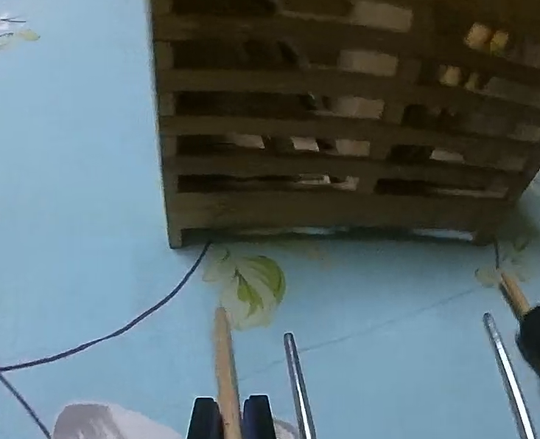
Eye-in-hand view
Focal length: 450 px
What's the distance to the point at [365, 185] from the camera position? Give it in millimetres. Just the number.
154
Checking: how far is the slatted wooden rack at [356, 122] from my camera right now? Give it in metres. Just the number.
0.134
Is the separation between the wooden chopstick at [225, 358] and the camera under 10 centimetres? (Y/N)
N
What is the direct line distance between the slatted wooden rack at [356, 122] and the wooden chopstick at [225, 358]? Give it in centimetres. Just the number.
8.2
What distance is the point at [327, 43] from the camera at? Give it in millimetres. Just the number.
112
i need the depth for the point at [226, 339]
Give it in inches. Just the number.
5.5
